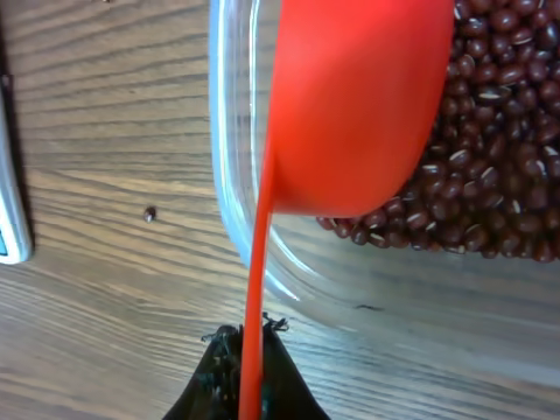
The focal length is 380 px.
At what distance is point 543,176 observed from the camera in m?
0.112

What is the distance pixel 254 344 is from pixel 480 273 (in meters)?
0.118

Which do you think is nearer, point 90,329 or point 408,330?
point 408,330

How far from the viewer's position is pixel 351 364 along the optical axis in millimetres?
182

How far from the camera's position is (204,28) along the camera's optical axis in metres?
0.170

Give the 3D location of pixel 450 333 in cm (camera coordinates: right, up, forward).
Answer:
(7.2, -5.2, 16.3)

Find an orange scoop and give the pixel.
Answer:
(354, 105)

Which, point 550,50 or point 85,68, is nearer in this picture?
point 550,50

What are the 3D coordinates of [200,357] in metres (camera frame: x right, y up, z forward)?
(-0.046, -0.085, 0.215)

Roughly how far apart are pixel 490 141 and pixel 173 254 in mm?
157

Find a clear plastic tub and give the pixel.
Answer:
(235, 222)

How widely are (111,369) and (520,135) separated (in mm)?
257

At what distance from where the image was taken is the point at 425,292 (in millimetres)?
163

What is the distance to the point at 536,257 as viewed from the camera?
0.113 meters

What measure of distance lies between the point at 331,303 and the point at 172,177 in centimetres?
10.2

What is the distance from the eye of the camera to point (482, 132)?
118 millimetres

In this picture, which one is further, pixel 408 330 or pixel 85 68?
pixel 85 68

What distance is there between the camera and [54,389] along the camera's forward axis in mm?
272

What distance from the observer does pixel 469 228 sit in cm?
11.8
